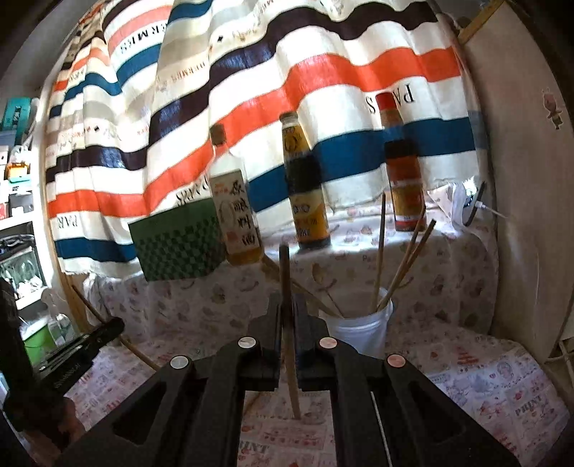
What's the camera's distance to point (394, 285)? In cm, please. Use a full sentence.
Point (394, 285) is at a depth of 23.3 centimeters.
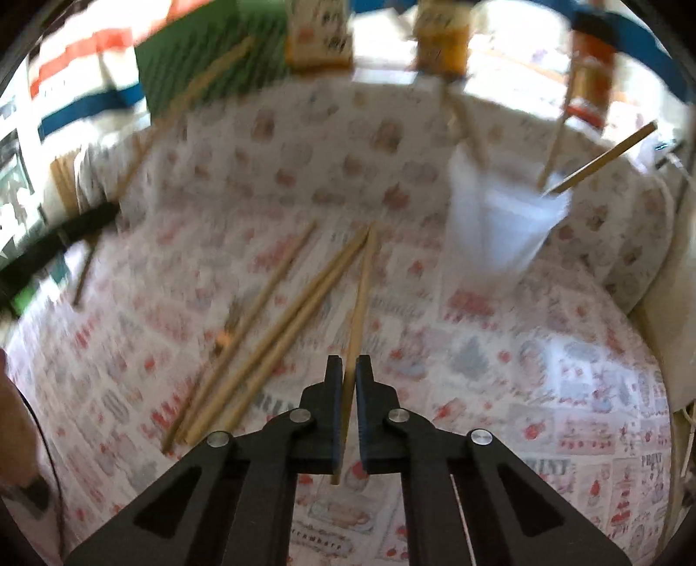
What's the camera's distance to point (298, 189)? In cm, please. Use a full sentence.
Point (298, 189) is at a depth of 29.8 centimeters.
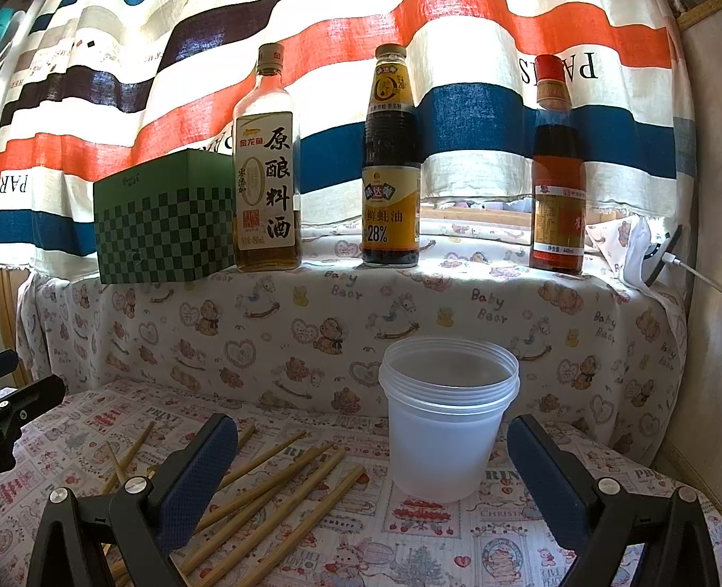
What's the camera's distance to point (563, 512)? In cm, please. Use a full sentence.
Point (563, 512) is at a depth of 5.6 centimeters.
